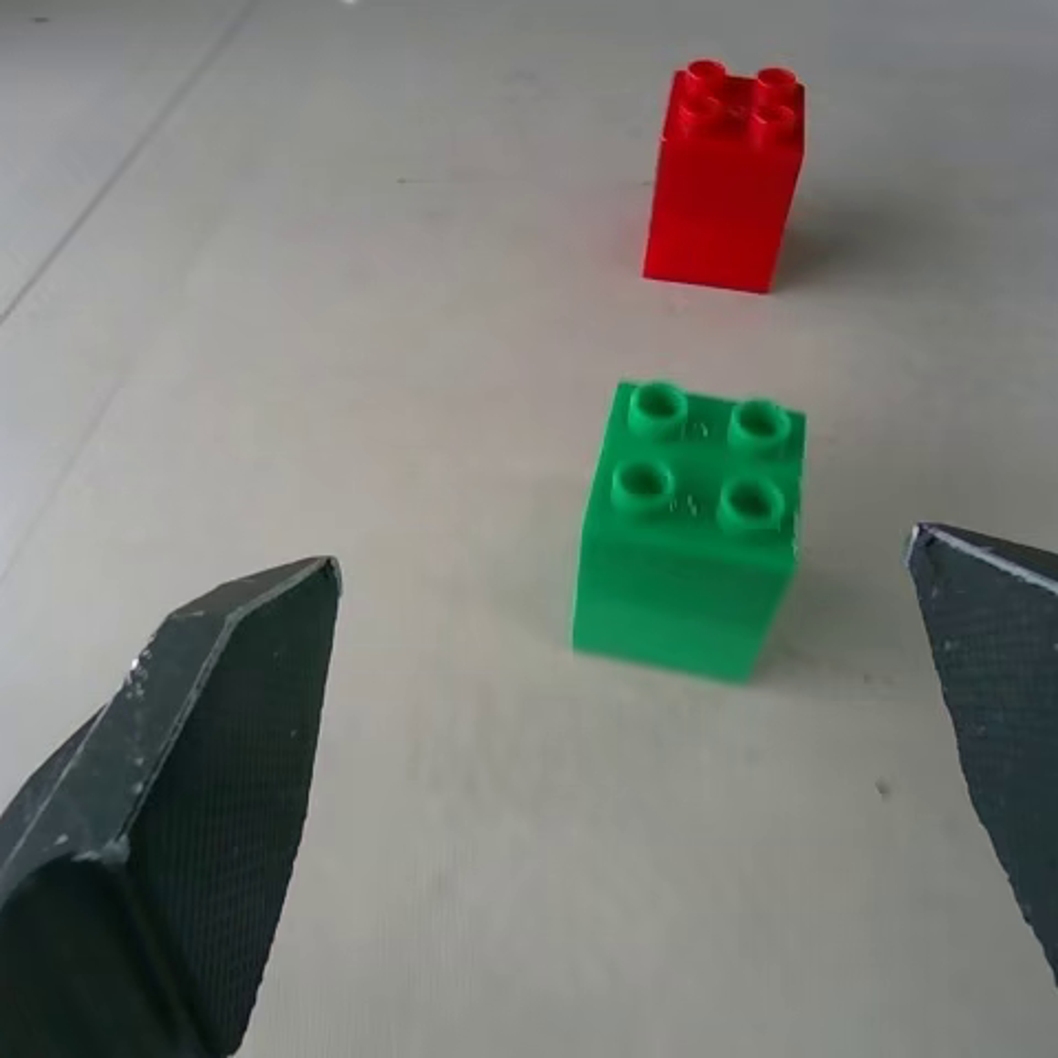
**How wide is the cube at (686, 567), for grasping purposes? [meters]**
About 0.030 meters.

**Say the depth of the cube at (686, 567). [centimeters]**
About 12.6 centimeters.

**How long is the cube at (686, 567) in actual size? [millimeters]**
About 44 millimeters.

